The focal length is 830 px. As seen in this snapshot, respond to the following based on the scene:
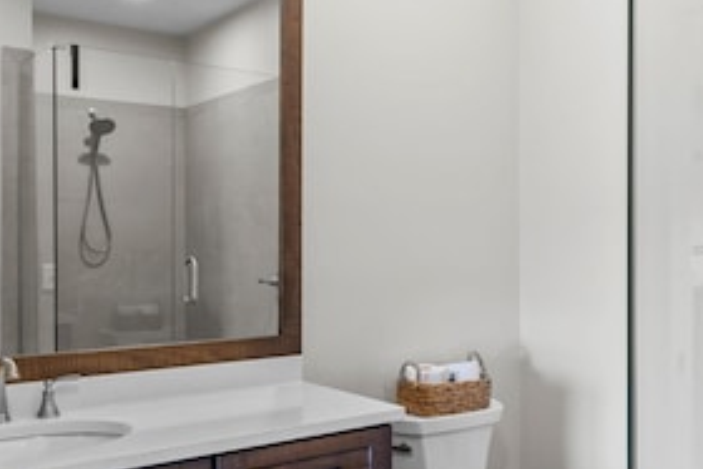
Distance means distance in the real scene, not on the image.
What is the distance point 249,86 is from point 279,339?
2.32ft

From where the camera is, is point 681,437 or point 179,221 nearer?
point 681,437

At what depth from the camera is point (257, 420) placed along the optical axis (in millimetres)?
1885

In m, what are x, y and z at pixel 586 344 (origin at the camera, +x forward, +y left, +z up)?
(2.65, -0.78, -0.37)

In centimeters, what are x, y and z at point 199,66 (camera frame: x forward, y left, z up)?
(232, 38, 45)

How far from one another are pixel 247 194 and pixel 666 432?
1.40m

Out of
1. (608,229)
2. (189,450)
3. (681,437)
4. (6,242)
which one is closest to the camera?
(681,437)

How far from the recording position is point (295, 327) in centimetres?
242

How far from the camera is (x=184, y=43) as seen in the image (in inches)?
90.4

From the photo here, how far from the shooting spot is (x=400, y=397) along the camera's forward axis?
2.53 metres

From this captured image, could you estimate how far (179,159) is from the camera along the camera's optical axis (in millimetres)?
2280

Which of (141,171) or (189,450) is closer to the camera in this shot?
(189,450)

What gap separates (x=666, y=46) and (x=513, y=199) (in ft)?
5.33

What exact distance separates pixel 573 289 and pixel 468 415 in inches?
23.3

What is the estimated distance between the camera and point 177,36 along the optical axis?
7.49ft

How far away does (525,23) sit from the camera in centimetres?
288

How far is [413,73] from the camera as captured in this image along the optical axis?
8.75 feet

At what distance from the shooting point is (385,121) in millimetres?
2614

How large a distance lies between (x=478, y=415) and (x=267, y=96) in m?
1.10

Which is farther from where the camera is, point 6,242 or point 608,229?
point 608,229

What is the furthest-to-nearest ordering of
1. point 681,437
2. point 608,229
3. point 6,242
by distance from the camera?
point 608,229
point 6,242
point 681,437

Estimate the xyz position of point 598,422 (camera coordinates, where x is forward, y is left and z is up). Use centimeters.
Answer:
(260, -81, -61)

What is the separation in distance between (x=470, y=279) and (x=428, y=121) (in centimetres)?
55
